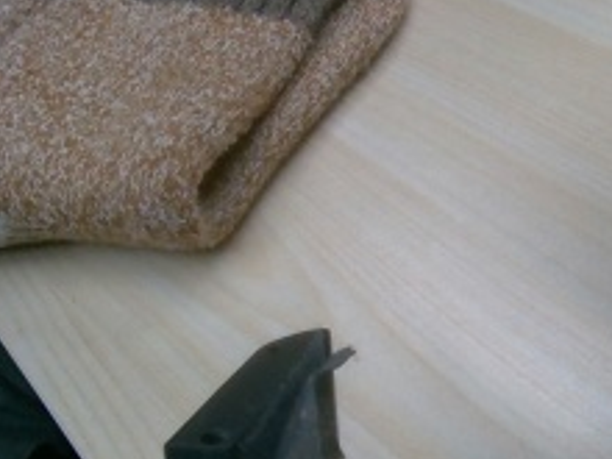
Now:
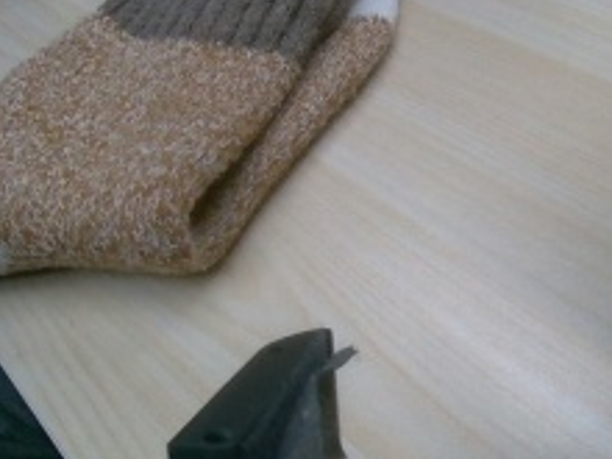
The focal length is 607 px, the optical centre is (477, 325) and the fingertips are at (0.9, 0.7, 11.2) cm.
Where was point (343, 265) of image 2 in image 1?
[356, 244]
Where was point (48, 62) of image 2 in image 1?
[47, 25]
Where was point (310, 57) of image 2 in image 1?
[321, 25]
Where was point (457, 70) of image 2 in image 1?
[474, 43]
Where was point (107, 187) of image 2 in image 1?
[111, 158]
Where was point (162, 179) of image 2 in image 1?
[169, 150]
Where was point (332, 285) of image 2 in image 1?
[345, 264]
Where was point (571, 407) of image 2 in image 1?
[593, 395]
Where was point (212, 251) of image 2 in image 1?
[221, 227]
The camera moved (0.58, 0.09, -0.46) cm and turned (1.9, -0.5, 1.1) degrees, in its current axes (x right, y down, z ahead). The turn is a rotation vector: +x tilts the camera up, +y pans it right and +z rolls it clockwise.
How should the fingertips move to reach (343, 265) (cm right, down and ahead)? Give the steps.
Match in image 1: (356, 244)
Lens distortion: small
Corrected for the turn = (356, 244) rotated by (-1.9, 0.5, -1.1) degrees = (361, 267)
Disparity in x = 361 - 343 = 18 px
Pixels from centre = 361 - 477 = -116 px
Depth = (focal length * move right - pixels from centre * move ahead) / disparity = (607 * 0.58 - (-116) * (-0.46)) / 18 = (352.06 - 53.36) / 18 = 298.7 / 18 = 16.6 cm
Right of the camera = (x - centre x) * depth / focal length = (343 - 477) * 16.6 / 607 = -3.7 cm
Down from the camera = (y - centre y) * depth / focal length = (265 - 325) * 16.6 / 607 = -1.6 cm
From the fingertips = (right, down, depth) - fingertips = (-3.7, -1.6, 16.6) - (0.9, 0.7, 11.2) = (-4.6, -2.3, 5.4) cm
Between the fingers? no
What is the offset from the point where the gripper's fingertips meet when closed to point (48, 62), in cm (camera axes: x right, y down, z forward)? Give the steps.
Match in image 1: (47, 25)
Lens distortion: small
Corrected for the turn = (47, 25) rotated by (-1.9, 0.5, -1.1) degrees = (56, 59)
Disparity in x = 56 - 48 = 8 px, too small to triangulate
Depth by eye ~ 20.1 cm
Right of the camera ~ -14.4 cm
Down from the camera ~ -8.8 cm
From the fingertips = (right, down, depth) - fingertips = (-14.4, -8.8, 20.1) - (0.9, 0.7, 11.2) = (-15.3, -9.5, 8.9) cm
Between the fingers? no
